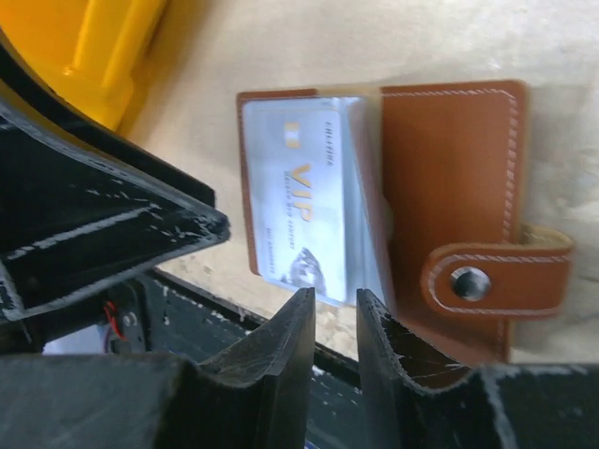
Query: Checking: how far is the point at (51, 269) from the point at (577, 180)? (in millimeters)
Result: 184mm
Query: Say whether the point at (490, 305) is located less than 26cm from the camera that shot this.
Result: Yes
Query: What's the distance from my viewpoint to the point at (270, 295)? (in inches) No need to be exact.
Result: 10in
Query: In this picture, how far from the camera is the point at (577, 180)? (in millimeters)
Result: 119mm
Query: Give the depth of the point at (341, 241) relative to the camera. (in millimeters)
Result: 177mm
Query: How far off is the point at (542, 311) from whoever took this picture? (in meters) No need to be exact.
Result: 0.12m
